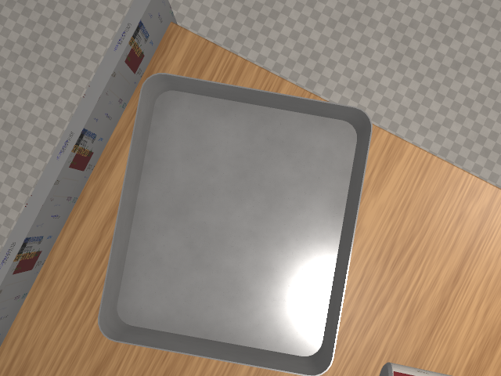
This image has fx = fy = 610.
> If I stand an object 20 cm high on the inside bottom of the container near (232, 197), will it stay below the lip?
no
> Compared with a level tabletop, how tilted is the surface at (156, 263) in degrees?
0
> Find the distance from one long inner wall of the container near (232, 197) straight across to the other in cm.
32
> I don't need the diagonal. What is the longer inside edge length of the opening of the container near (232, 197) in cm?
37
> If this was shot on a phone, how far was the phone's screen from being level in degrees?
3
